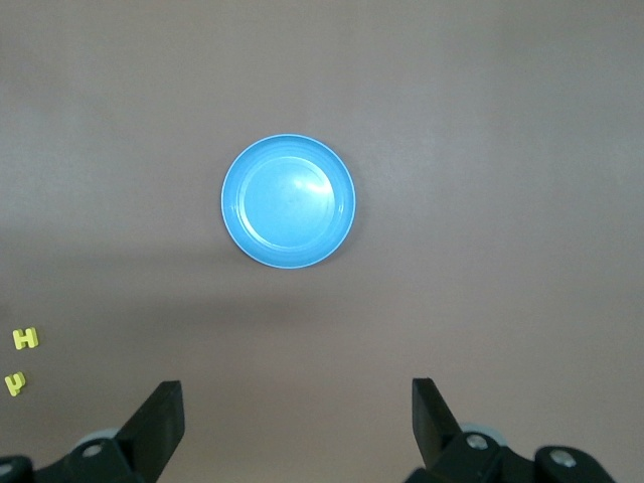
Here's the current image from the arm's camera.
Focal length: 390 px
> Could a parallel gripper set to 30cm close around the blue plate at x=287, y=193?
Yes
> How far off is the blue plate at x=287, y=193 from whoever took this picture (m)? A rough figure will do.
0.59m
